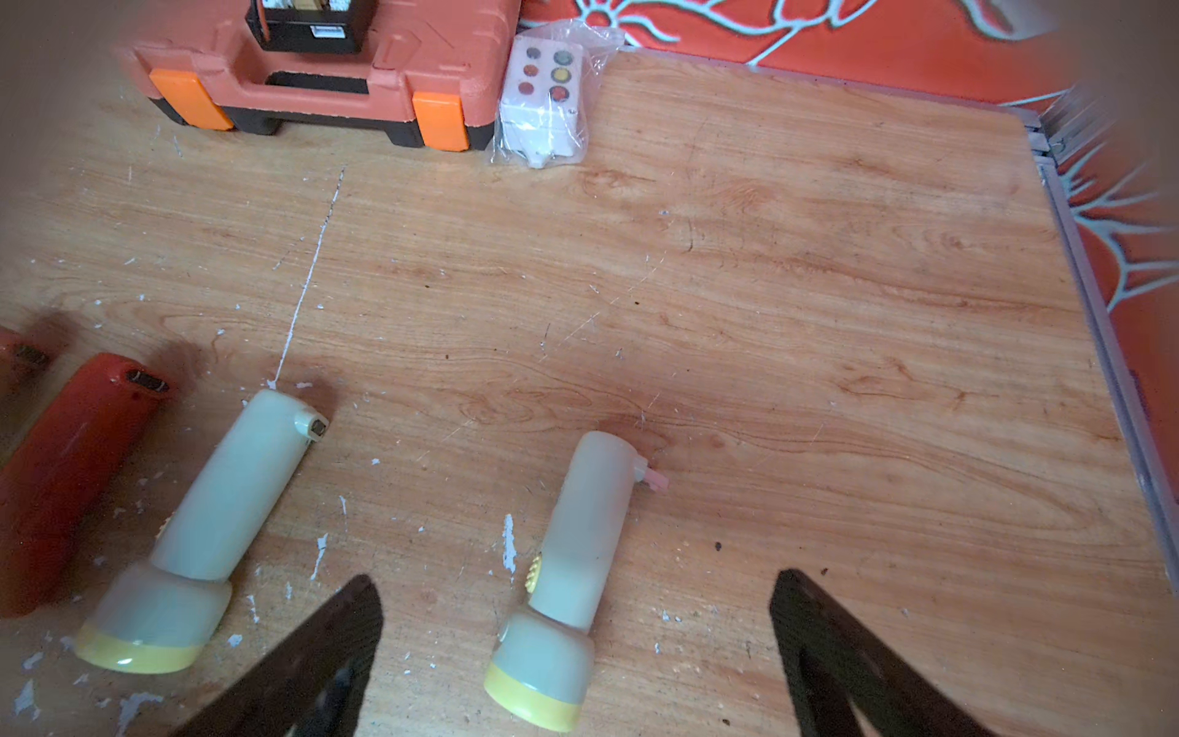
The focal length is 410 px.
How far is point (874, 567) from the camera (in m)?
0.23
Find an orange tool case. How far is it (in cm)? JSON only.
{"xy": [419, 85], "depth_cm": 29.6}
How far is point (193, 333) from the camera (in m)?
0.27
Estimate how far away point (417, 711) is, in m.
0.20
